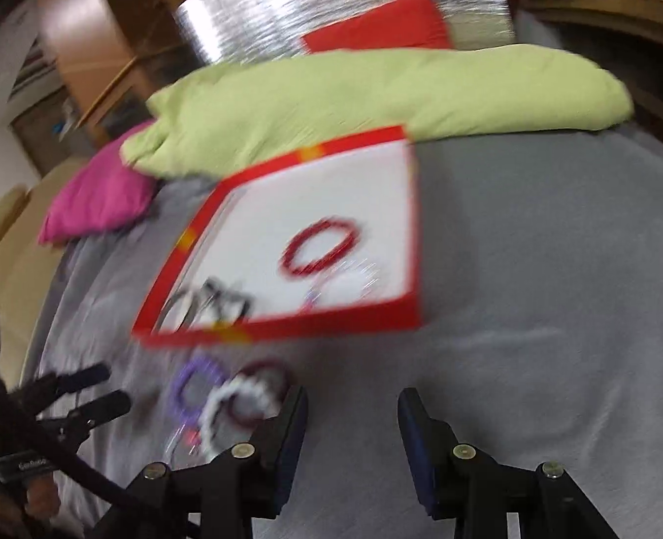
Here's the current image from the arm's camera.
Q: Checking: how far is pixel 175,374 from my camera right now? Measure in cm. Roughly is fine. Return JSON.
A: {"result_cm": 23}
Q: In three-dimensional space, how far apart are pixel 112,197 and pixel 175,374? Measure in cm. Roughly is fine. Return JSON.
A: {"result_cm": 54}
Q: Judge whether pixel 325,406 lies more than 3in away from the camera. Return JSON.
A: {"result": true}
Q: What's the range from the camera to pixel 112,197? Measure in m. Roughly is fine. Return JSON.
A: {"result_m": 0.54}
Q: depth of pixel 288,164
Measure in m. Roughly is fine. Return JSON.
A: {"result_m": 0.39}
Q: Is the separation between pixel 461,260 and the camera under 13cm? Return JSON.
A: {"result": false}
